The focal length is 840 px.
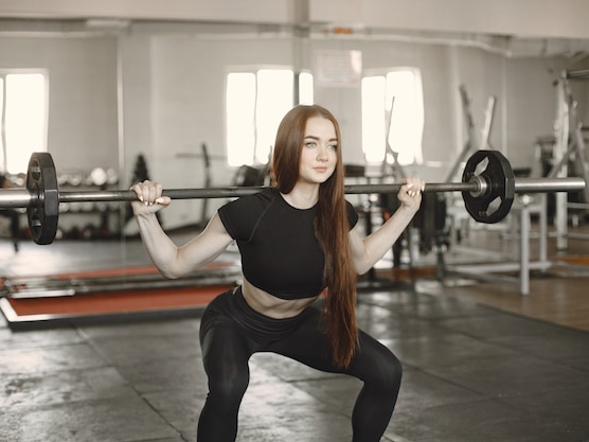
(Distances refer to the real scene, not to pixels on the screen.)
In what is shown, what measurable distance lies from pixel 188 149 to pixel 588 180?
308 centimetres

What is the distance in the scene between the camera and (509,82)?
7.49 meters

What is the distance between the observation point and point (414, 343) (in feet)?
15.2

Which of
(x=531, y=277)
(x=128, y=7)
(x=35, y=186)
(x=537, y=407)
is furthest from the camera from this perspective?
(x=531, y=277)

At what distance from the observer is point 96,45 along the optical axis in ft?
20.0

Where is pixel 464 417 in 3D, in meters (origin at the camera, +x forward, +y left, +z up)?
(3.30, -0.67, -0.77)

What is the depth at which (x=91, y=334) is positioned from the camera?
16.3 ft

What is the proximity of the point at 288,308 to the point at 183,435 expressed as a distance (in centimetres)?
98

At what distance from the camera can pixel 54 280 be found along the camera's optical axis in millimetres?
6128

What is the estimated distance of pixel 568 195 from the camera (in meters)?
8.83

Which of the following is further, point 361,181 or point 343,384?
point 361,181

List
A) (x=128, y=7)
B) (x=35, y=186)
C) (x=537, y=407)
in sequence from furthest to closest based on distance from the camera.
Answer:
(x=128, y=7) → (x=537, y=407) → (x=35, y=186)

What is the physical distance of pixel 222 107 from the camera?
21.0 feet

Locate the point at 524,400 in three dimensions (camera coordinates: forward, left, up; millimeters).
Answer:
(3519, -965, -750)

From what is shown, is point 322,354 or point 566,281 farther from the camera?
point 566,281

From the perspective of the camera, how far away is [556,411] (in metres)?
3.34

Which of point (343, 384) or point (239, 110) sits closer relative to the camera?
point (343, 384)

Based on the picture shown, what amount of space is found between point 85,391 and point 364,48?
12.7 ft

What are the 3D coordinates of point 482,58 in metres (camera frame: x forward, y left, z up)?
(7.18, -1.61, 1.39)

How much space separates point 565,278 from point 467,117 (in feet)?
5.23

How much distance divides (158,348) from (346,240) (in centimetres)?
253

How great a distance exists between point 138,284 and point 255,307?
3.78 m

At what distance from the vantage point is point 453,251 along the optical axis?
738cm
